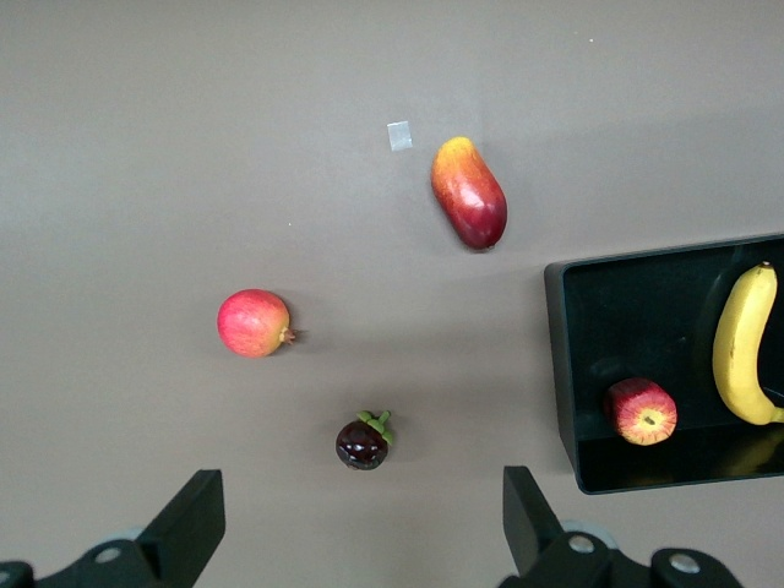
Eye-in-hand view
Along the viewing direction, how far away is the small dark purple fruit at pixel <363, 441> in millimeters?

I'd say 536 millimeters.

From fingertips to the red fruit at pixel <251, 317>, what's the distance in millimeters?

378 millimeters, roughly.

How much reach is still needed along the approach axis to get level with the small red apple at pixel <641, 410> in millimeters?

It's 333 millimeters.

Side of the small dark purple fruit at pixel <363, 441> with respect to the end effector: left or right?

From what I can see, left.

